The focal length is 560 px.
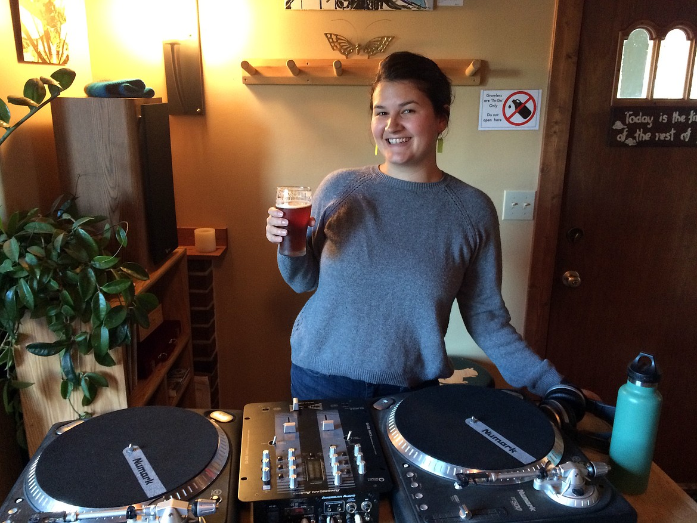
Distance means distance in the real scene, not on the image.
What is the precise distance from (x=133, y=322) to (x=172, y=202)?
551 millimetres

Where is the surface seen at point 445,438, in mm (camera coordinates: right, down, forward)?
(152, 278, 880)

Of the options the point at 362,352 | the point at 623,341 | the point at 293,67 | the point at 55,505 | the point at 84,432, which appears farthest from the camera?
the point at 623,341

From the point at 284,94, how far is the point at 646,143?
138cm

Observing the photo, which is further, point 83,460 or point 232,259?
point 232,259

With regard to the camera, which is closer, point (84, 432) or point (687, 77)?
point (84, 432)

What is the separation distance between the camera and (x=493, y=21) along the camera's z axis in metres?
2.04

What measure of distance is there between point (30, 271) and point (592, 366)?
2.12 m

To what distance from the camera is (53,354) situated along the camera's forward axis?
129 cm

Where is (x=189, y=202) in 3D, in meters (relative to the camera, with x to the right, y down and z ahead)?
(-0.62, -0.23, 2.19)

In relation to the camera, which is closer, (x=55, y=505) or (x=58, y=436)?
(x=55, y=505)

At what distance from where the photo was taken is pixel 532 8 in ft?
6.67

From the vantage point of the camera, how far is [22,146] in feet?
4.72

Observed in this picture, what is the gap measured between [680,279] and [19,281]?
232 centimetres

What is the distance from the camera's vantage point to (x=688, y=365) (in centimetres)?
237

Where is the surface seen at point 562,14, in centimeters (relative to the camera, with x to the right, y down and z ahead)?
(77, -89, 202)

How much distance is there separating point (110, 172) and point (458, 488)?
3.95 feet

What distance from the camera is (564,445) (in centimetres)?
89

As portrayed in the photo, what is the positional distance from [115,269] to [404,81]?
810 mm

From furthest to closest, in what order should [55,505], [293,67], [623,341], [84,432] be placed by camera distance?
[623,341] > [293,67] > [84,432] > [55,505]

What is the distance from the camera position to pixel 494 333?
131 centimetres

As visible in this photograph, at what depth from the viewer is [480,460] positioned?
2.72ft

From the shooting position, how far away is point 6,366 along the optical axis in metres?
1.35
